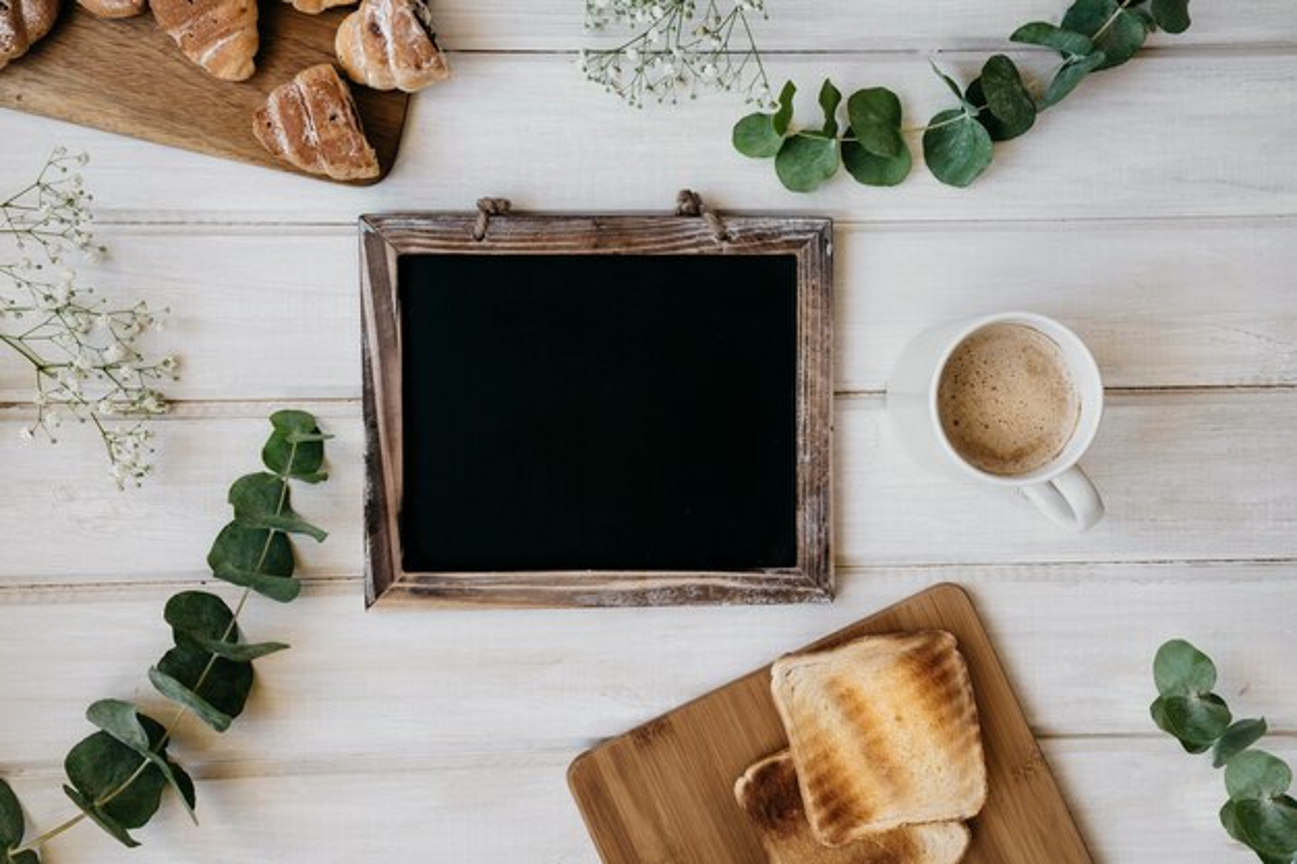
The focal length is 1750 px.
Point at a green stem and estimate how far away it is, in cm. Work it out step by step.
Pixel: (181, 713)
Edges: (15, 854), (293, 444)
Span in the image = sqrt((293 - 15)^2 + (854 - 444)^2) = 495 px
Actual span ≈ 26.1 cm
Distance from the camera = focal length * actual span / span in the image = 1750 * 26.1 / 495 = 92.3 cm
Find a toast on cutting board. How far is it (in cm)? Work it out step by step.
Pixel: (881, 734)
Edges: (800, 653), (966, 817)
Span in the image = sqrt((966 - 800)^2 + (817 - 653)^2) = 233 px
Actual span ≈ 12.5 cm
Distance from the camera = focal length * actual span / span in the image = 1750 * 12.5 / 233 = 93.9 cm
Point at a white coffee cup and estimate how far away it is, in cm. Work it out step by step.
Pixel: (943, 454)
Edges: (900, 359), (1103, 504)
Span in the image = sqrt((1103 - 900)^2 + (504 - 359)^2) = 249 px
Actual span ≈ 12.9 cm
Distance from the camera = focal length * actual span / span in the image = 1750 * 12.9 / 249 = 90.7 cm
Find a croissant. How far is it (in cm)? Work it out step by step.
Pixel: (318, 127)
Edges: (274, 90), (373, 177)
Span in the image = sqrt((373 - 274)^2 + (177 - 90)^2) = 132 px
Actual span ≈ 6.9 cm
Distance from the camera = focal length * actual span / span in the image = 1750 * 6.9 / 132 = 91.5 cm
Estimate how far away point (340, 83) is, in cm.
91.8
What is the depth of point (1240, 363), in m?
0.969
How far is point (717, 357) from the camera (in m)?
0.942
